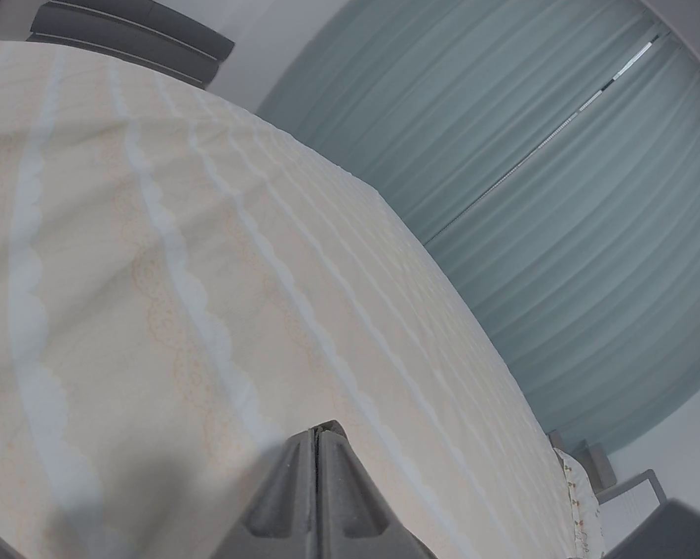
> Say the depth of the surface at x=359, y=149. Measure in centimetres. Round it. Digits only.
146
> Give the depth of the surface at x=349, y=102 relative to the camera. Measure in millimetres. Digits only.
1450
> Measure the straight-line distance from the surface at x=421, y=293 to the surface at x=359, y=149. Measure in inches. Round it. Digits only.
50
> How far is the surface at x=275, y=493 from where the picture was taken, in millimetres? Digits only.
53
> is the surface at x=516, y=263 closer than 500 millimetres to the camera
Nope
